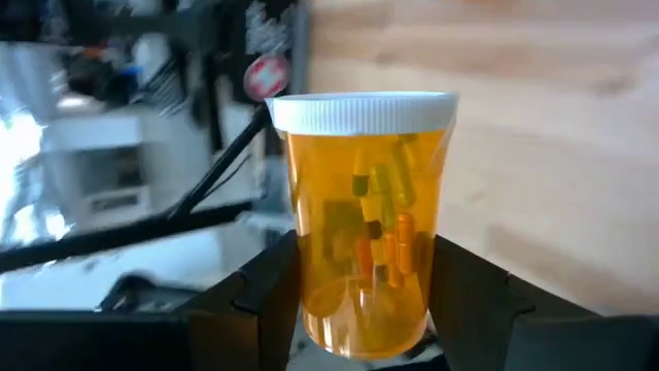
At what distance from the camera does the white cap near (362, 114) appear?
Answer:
7.3 centimeters
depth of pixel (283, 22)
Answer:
52.6 centimeters
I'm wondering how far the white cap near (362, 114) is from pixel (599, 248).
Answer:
30.2 centimeters
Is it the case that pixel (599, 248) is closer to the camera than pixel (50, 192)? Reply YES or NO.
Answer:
YES
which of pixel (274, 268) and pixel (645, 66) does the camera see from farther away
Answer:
Pixel (645, 66)
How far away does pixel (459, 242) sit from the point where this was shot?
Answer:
38.6 centimeters
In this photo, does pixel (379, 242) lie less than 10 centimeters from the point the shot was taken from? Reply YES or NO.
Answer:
YES
